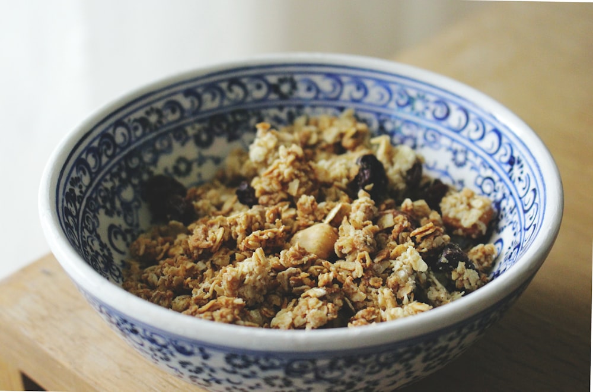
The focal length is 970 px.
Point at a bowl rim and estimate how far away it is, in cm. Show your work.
Pixel: (305, 337)
Opposite edges: (48, 241), (561, 216)
Size in pixels = sqrt((561 - 48)^2 + (241 - 216)^2) = 514 px
Real size: about 13.4 cm
Depth = focal length * real size / size in pixels = 970 * 13.4 / 514 = 25.3 cm
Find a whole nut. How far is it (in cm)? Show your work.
Pixel: (317, 239)
Opposite edges: (292, 236), (335, 242)
Size in pixels = sqrt((335 - 292)^2 + (242 - 236)^2) = 43 px
Real size: about 1.3 cm
Depth = focal length * real size / size in pixels = 970 * 1.3 / 43 = 29.3 cm
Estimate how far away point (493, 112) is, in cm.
32.7
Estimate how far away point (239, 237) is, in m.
0.299
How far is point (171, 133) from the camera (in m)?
0.346
